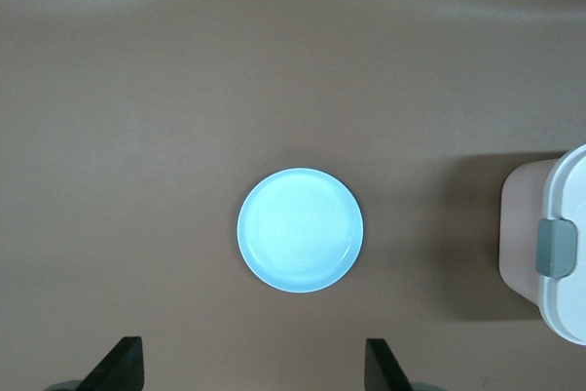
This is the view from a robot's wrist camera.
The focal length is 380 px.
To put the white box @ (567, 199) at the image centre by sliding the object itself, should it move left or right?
left
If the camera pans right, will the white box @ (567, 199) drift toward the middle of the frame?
yes
